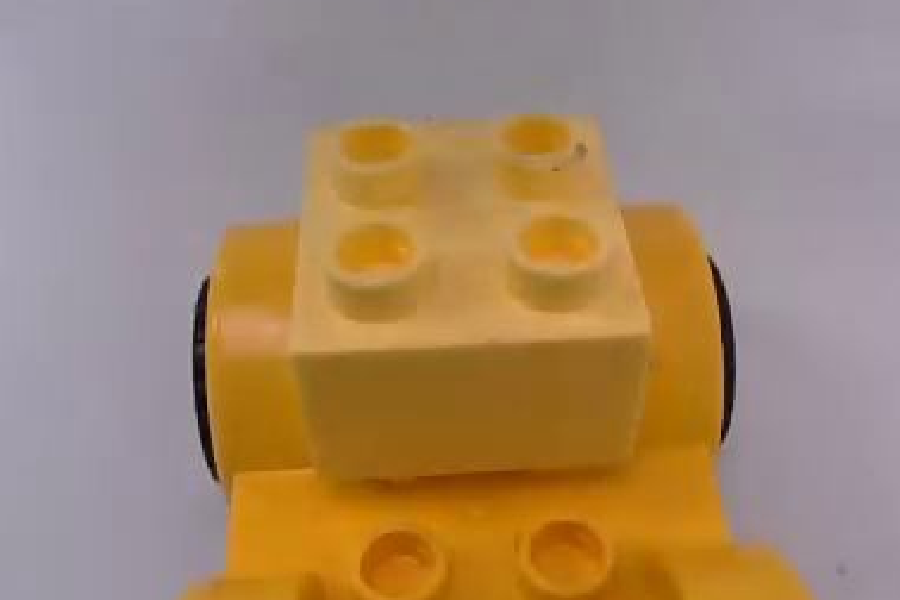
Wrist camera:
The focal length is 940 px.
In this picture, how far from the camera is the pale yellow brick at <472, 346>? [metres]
0.084
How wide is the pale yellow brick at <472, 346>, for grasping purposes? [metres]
0.033
